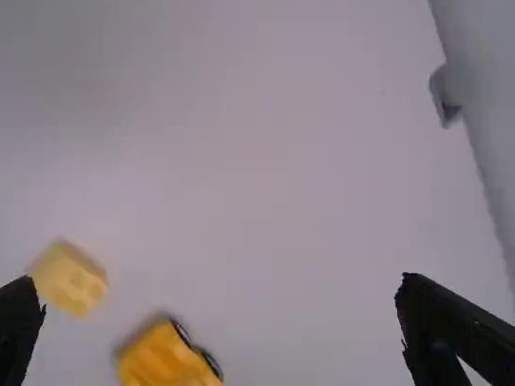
The yellow brick has a depth from the camera of 254 mm.
The TCP must translate sideways to align with the yellow brick, by 103 mm to the left.
